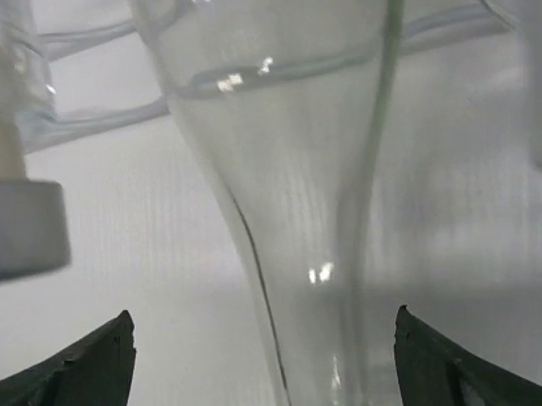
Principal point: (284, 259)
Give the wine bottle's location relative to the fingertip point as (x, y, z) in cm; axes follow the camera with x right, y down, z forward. (1.0, -4.1, 5.1)
